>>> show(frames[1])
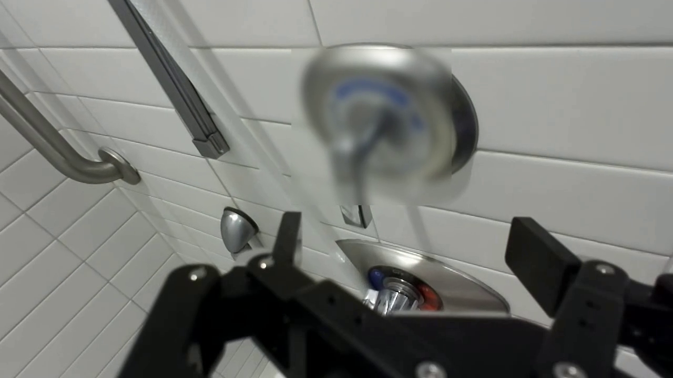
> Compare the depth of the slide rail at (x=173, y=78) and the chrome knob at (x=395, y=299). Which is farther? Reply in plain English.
Of the slide rail at (x=173, y=78) and the chrome knob at (x=395, y=299), the more distant from the viewpoint is the chrome knob.
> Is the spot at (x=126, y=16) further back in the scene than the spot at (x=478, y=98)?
Yep
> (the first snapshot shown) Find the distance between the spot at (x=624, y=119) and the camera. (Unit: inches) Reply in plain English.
Seen from the camera, the spot at (x=624, y=119) lies at a depth of 8.6 inches.
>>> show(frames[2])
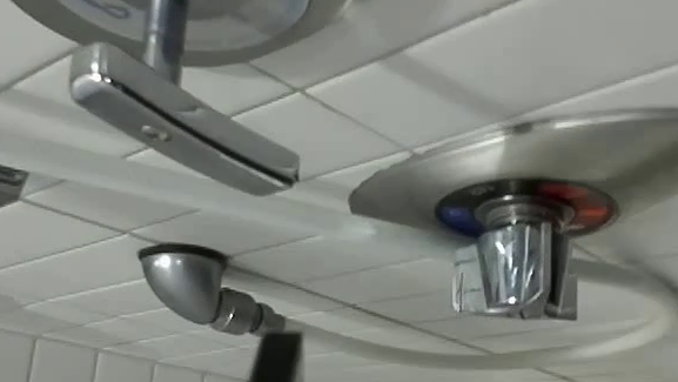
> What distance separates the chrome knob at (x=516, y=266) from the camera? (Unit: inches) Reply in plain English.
The camera is separated from the chrome knob at (x=516, y=266) by 17.3 inches.
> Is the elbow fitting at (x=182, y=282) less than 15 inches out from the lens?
Nope
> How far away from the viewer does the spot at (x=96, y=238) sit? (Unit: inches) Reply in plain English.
The photo places the spot at (x=96, y=238) at a depth of 22.7 inches.
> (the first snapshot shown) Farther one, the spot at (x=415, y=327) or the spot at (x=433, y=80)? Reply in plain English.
Depth comparison of the spot at (x=415, y=327) and the spot at (x=433, y=80): the farther is the spot at (x=433, y=80).
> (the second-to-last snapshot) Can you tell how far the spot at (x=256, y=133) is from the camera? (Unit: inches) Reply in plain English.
In camera coordinates, the spot at (x=256, y=133) has a depth of 15.2 inches.
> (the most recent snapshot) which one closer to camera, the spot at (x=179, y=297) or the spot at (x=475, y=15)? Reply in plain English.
Comparing the spot at (x=179, y=297) with the spot at (x=475, y=15), the nearer to the camera is the spot at (x=475, y=15).
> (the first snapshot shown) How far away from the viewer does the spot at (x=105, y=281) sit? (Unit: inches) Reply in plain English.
The depth of the spot at (x=105, y=281) is 30.7 inches.
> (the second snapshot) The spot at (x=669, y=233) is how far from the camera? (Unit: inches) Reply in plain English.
The spot at (x=669, y=233) lies at roughly 20.1 inches from the camera.
